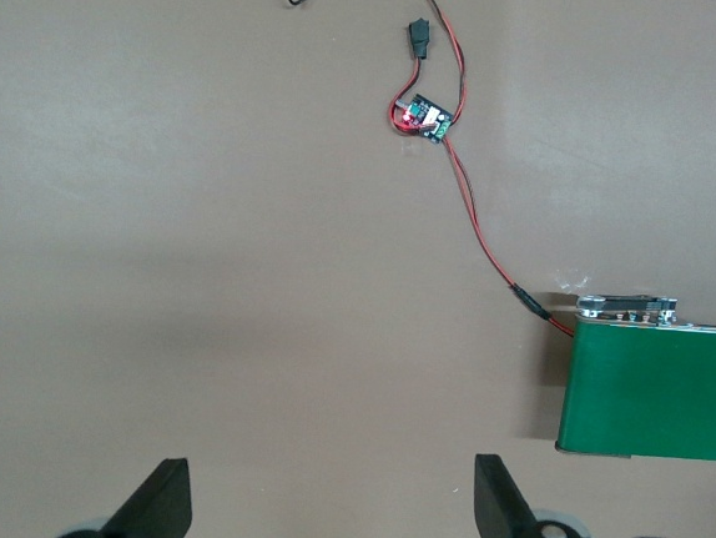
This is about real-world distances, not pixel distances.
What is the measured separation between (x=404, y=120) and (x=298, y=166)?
130 mm

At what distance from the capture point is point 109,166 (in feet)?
1.841

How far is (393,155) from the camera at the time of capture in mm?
553

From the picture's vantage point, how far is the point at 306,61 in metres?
0.540

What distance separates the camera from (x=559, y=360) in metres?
0.585

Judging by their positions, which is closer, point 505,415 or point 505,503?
point 505,503

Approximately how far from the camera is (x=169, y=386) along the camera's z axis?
0.601m

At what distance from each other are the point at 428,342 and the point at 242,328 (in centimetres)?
22.7

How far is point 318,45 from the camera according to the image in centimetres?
53.7

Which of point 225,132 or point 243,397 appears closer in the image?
point 225,132

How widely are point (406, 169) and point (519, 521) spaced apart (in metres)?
0.476

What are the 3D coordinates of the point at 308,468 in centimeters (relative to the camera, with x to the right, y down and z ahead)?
(-6.3, 25.7, 61.4)

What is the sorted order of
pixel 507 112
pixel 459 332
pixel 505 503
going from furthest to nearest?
pixel 459 332 → pixel 507 112 → pixel 505 503

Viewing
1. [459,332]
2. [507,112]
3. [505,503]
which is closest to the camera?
[505,503]

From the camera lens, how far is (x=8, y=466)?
62.0 centimetres

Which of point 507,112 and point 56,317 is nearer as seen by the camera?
point 507,112

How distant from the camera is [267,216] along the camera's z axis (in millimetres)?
566

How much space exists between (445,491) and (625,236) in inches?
15.22

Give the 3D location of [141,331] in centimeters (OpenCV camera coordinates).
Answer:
(-26.4, 7.6, 59.0)

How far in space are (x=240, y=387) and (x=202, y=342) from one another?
0.072 metres

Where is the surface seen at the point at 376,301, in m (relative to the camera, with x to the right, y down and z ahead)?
(0.022, 0.039, 0.579)

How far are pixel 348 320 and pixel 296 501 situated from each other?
254mm

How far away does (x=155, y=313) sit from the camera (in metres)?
0.587
